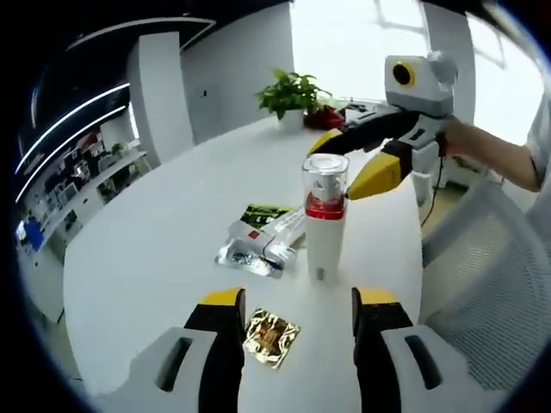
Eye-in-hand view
Would the camera flash's light be stronger by the time it reached the white tube at (284,234) than at the potted plant at (293,94)?
A) no
B) yes
B

Would `dist(the potted plant at (293,94)) > dist(the silver sachet at (245,256))` evaluate to true, with dist measured from the camera?
A) yes
B) no
A

